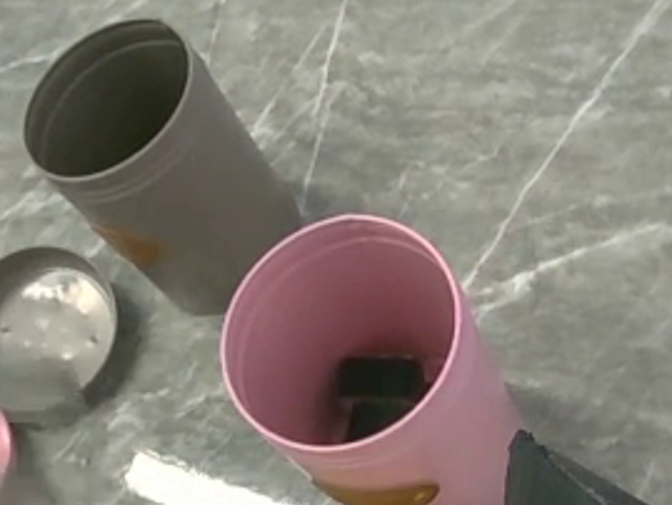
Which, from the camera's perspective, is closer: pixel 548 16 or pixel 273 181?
pixel 273 181

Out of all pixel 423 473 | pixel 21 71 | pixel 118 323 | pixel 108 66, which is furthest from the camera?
pixel 21 71

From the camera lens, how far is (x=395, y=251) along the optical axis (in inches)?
17.32

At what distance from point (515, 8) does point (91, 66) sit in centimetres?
28.1

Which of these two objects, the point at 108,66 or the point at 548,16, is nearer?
the point at 108,66

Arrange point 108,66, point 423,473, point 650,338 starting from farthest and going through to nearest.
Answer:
point 108,66 > point 650,338 > point 423,473

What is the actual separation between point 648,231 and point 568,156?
0.07 metres

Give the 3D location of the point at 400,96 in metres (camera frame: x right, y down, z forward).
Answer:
(0.041, -0.101, 0.659)

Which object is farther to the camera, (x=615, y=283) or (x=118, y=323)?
(x=118, y=323)

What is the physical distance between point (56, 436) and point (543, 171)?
0.34 metres

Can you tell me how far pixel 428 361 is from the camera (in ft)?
1.71

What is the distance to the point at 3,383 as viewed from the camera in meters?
0.64

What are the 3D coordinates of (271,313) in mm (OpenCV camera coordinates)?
(-30, 28, 447)

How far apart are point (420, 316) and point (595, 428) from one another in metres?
0.11

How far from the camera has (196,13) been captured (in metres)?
0.77

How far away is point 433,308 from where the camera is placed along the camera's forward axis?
1.558 feet

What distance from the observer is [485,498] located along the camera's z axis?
47.6cm

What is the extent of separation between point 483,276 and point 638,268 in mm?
83

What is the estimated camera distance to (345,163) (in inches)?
25.39

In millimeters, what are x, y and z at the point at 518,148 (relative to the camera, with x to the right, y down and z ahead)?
(108, -61, 609)

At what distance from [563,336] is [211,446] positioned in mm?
211

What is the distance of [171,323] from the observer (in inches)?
24.65

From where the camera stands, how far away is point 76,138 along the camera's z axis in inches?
22.05
